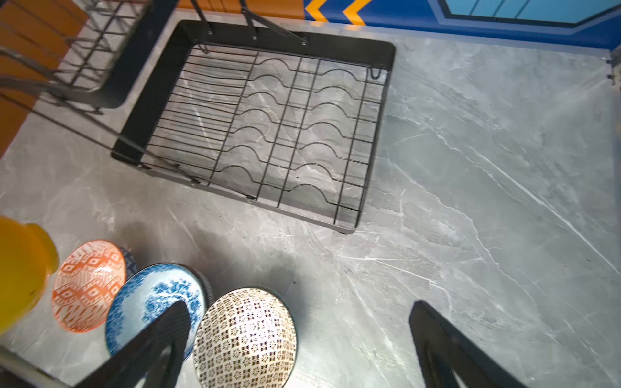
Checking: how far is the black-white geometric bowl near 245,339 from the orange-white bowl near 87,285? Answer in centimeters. 29.0 cm
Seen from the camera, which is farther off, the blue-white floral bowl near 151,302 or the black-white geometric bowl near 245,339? the blue-white floral bowl
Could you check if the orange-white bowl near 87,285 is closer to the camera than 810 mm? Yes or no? yes
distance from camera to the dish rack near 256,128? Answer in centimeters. 40.2 cm
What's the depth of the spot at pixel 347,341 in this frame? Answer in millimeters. 303 mm
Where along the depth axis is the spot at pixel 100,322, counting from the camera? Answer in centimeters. 30.8 cm
